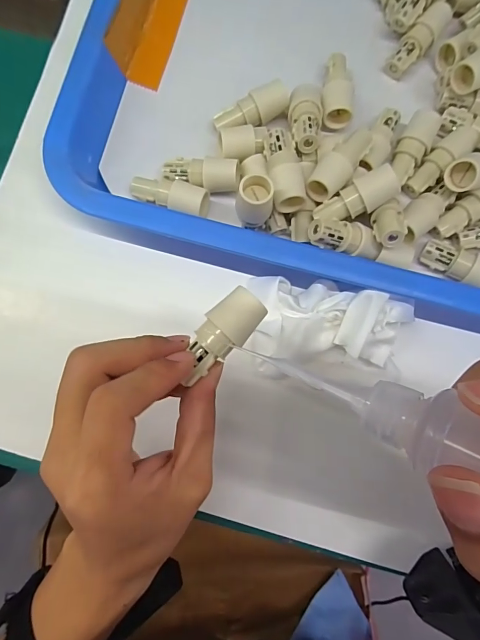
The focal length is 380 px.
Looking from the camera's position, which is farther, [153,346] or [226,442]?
[226,442]

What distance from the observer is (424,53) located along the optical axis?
11.41 inches

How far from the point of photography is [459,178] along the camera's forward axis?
10.12 inches

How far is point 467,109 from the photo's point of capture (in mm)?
278

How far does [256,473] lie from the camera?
253 mm

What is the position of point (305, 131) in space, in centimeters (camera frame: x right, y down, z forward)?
(4.3, -12.4, 25.4)

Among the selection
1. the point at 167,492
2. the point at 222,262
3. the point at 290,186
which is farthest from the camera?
the point at 222,262

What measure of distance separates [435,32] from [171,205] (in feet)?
0.772

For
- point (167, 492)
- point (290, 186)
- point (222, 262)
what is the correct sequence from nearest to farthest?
point (167, 492) < point (290, 186) < point (222, 262)

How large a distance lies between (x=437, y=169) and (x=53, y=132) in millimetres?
259

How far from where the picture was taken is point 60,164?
0.807 ft

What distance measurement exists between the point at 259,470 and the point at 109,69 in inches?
11.66

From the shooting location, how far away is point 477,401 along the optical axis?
0.107 meters

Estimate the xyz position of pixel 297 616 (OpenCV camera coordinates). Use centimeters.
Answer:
(5.8, 30.0, 37.9)

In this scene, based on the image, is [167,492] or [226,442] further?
[226,442]

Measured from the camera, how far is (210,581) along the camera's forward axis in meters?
0.396

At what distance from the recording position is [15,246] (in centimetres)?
26.8

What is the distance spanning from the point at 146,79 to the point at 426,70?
21.1 cm

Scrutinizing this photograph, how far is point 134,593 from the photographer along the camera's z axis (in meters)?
0.189

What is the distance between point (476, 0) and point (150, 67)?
245mm

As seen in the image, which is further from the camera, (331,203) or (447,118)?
(447,118)

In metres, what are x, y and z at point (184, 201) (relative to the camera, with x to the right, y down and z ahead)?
(-0.037, -0.080, 0.259)

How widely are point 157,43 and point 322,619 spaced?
1.779 feet
